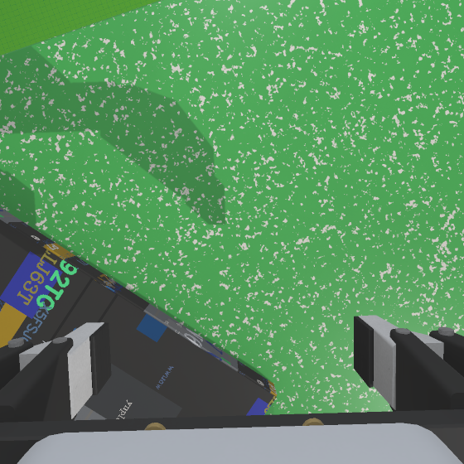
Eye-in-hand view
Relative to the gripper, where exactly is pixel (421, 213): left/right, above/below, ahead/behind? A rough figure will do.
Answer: Right by 0.12 m; up by 0.06 m; forward by 0.08 m.
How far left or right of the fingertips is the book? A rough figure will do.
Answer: Left by 0.06 m.
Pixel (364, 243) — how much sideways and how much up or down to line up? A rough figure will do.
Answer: Right by 0.09 m; up by 0.04 m.
